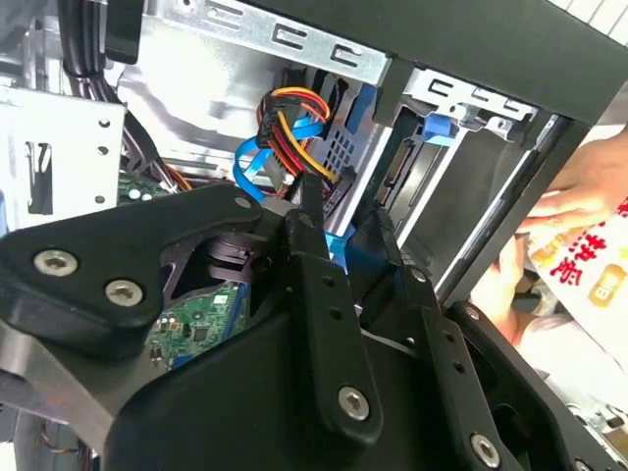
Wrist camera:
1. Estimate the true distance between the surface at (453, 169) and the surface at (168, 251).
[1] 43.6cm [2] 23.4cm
2
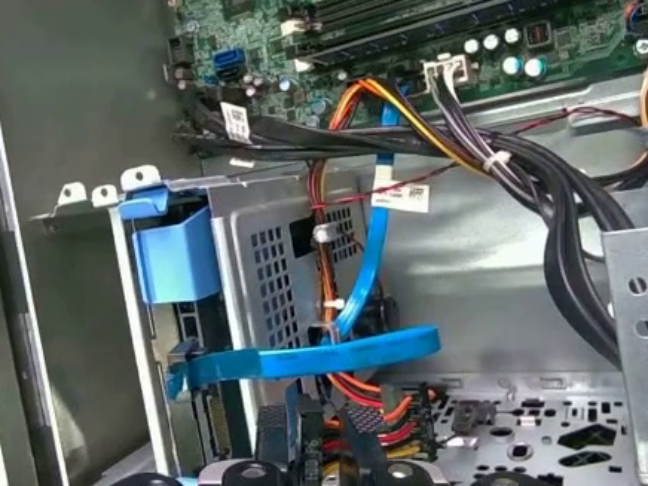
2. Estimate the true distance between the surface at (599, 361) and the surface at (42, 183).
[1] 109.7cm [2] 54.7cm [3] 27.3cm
3
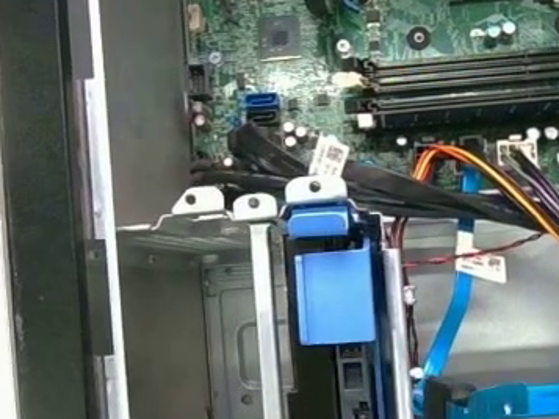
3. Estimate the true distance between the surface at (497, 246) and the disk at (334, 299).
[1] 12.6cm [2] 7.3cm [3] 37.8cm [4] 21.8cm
1
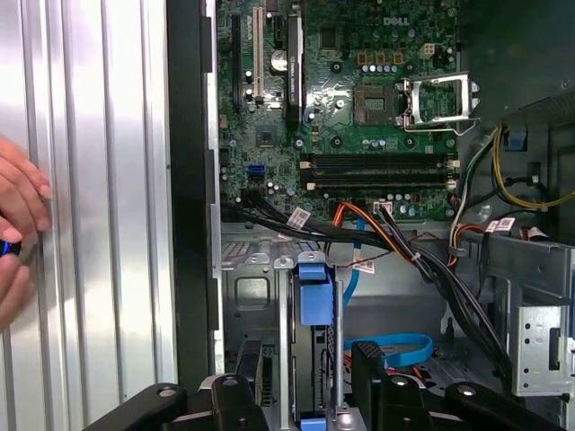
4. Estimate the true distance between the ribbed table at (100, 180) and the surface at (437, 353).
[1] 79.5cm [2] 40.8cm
2
